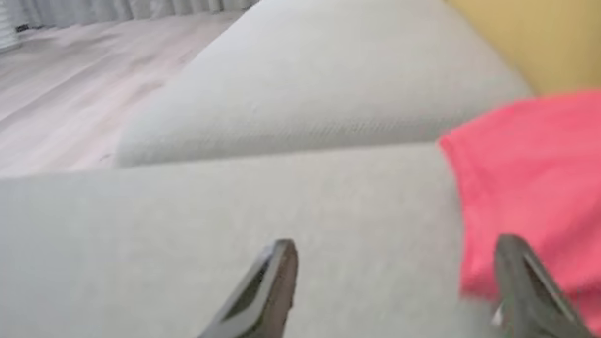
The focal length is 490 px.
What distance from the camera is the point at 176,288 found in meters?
0.265

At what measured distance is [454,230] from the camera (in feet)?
0.904

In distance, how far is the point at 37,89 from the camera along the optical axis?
2320mm

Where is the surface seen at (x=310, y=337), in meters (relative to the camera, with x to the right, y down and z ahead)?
(0.004, 0.076, 0.218)

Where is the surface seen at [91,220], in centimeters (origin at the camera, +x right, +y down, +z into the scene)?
(-13.8, 3.6, 35.4)

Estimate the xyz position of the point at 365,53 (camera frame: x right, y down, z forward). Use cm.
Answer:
(9.9, -17.2, 74.0)

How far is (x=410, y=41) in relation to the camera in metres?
0.794

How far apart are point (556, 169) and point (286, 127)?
39.8 centimetres

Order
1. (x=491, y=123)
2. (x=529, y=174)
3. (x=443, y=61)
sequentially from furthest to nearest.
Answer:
1. (x=443, y=61)
2. (x=491, y=123)
3. (x=529, y=174)

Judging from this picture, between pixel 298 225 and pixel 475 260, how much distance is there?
0.135m

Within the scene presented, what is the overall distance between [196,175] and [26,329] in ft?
0.573

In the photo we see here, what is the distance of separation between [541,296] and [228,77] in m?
0.668

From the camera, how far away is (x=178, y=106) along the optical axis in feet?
2.186

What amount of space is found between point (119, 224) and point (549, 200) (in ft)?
0.873

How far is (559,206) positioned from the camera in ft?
0.647

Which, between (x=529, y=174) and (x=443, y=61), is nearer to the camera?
(x=529, y=174)

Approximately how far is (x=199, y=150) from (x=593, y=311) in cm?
49.3

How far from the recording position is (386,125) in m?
0.571

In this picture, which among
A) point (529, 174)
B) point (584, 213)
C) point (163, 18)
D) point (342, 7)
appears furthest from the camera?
point (163, 18)

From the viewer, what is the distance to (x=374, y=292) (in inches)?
9.35

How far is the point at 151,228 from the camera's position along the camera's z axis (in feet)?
1.083

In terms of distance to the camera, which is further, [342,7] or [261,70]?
[342,7]

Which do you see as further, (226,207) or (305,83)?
(305,83)
